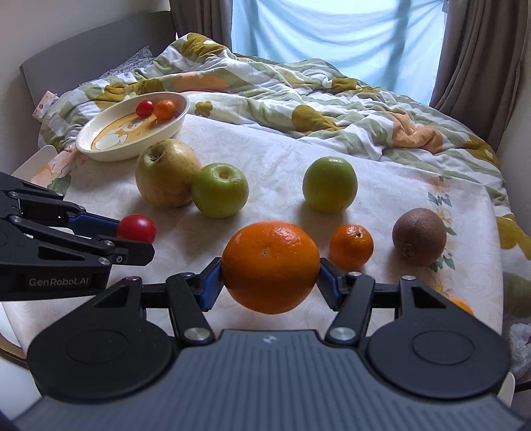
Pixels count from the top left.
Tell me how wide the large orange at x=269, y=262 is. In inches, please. About 1.9in.
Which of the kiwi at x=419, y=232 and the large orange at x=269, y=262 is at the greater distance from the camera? The kiwi.
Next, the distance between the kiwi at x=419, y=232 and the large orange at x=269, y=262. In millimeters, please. About 139mm.
